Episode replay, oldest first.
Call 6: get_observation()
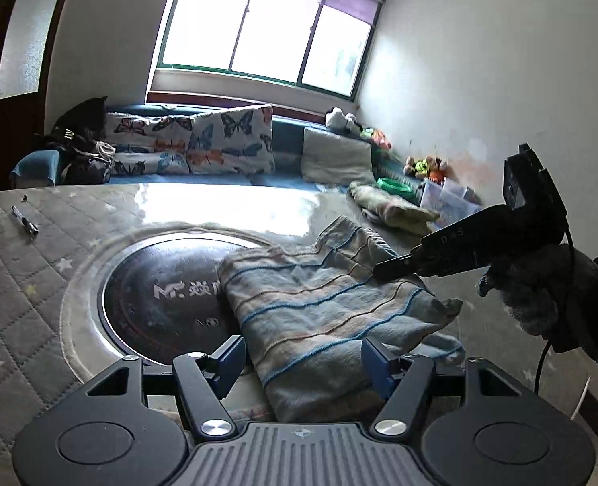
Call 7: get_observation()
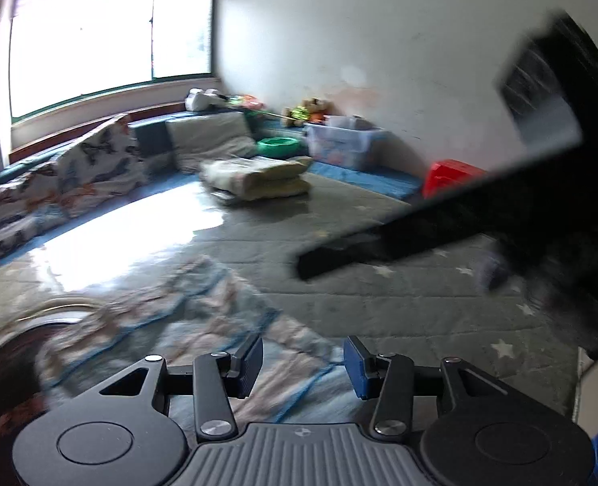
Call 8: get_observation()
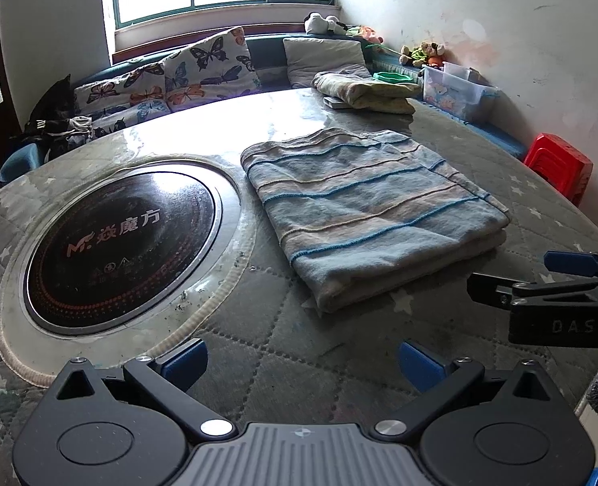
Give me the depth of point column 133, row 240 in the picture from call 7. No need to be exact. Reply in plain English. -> It's 14 inches away.
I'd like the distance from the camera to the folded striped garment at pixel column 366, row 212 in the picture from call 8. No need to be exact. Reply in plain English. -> The depth is 10 inches.
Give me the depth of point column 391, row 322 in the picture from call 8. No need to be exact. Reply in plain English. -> Depth: 7 inches.
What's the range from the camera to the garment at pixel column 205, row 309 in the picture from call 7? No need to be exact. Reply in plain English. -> It's roughly 9 inches from the lens.
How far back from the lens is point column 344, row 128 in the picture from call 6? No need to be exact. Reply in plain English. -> It's about 90 inches away.
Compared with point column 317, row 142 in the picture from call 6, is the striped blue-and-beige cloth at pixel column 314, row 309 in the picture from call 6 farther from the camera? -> no
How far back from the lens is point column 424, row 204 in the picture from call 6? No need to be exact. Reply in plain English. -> The depth is 74 inches.
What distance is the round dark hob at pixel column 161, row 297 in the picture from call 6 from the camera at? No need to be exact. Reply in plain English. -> Somewhere near 11 inches.
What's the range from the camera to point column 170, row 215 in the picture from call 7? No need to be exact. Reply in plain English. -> Maybe 17 inches.
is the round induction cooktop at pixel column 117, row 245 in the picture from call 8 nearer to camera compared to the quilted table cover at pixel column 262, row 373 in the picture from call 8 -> no
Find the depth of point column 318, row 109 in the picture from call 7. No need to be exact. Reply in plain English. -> Depth: 75 inches.
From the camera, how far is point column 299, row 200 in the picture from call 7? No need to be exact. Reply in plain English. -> About 19 inches.
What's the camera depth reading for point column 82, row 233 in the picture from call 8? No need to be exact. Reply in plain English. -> Close to 10 inches.
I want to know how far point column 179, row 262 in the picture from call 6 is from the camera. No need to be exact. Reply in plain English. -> About 14 inches.
